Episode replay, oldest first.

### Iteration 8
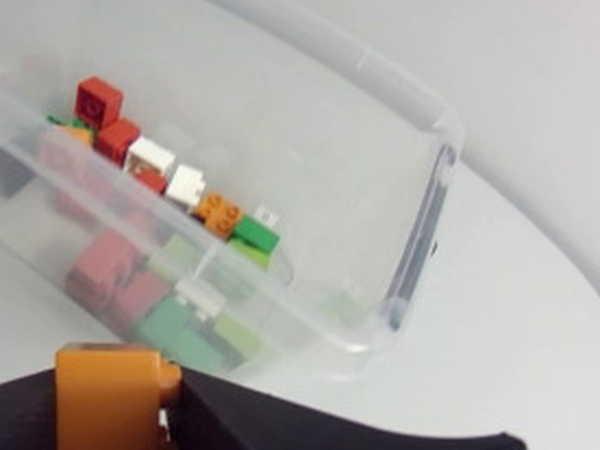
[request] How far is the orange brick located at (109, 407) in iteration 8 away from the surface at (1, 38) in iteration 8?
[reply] 27.7 centimetres
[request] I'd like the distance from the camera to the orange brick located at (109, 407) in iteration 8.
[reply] 8.2 centimetres

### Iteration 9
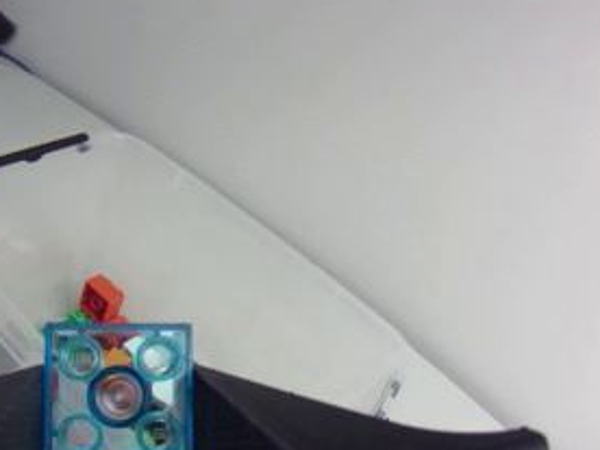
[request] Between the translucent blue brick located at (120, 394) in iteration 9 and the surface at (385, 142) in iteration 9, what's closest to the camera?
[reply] the translucent blue brick located at (120, 394) in iteration 9

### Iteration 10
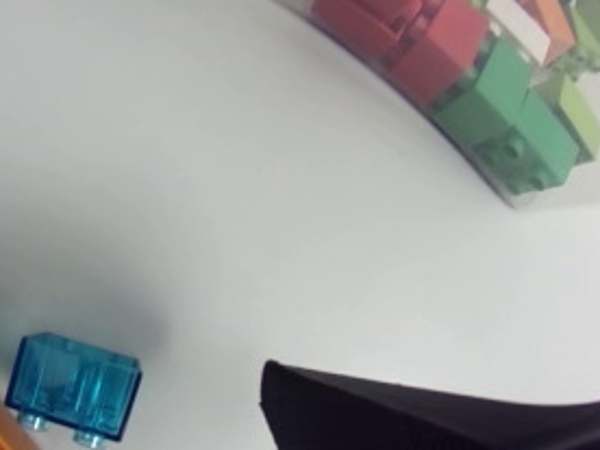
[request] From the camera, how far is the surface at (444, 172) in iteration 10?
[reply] 18.8 centimetres

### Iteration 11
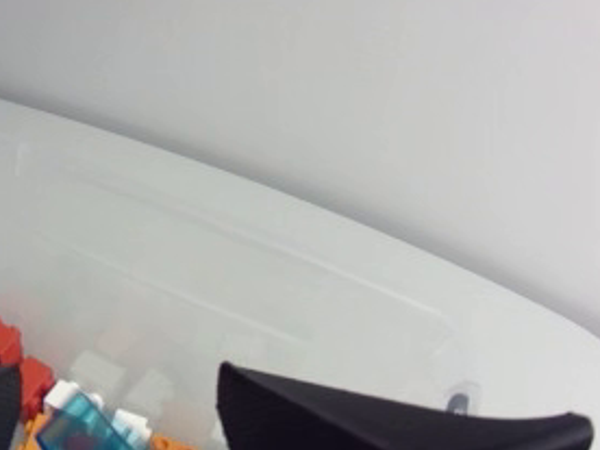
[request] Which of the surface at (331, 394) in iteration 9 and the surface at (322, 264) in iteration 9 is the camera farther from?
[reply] the surface at (322, 264) in iteration 9

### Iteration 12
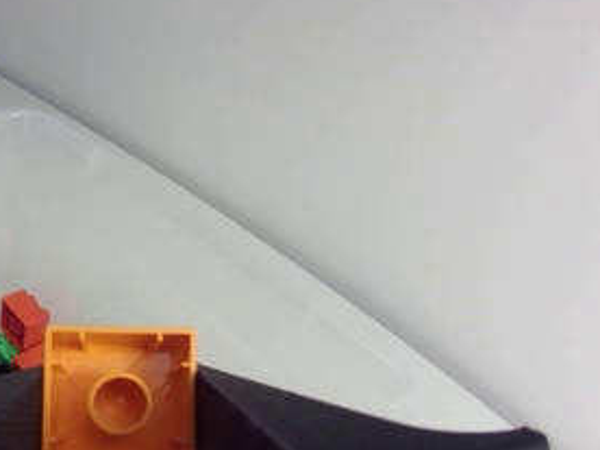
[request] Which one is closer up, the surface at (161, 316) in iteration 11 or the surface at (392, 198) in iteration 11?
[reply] the surface at (161, 316) in iteration 11
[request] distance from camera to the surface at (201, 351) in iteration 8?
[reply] 24.1 centimetres
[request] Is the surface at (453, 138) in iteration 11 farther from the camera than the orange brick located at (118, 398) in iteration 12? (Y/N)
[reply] Y
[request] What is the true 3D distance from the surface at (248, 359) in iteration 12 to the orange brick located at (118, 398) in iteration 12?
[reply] 14.8 centimetres
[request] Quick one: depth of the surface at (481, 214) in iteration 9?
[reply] 54.9 centimetres
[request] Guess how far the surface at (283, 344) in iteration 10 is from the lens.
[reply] 15.6 centimetres
